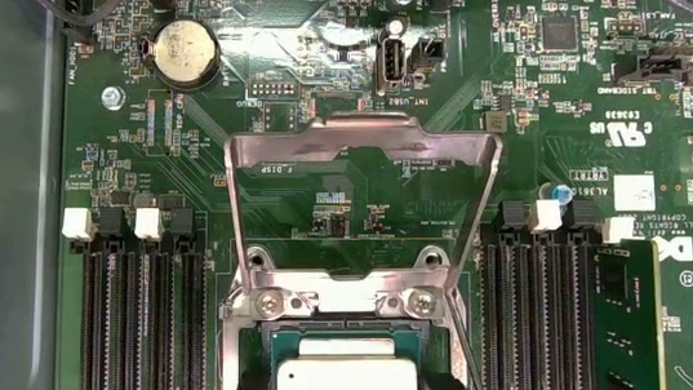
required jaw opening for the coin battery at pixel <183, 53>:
2.3 cm
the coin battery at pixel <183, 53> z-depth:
16.1 cm
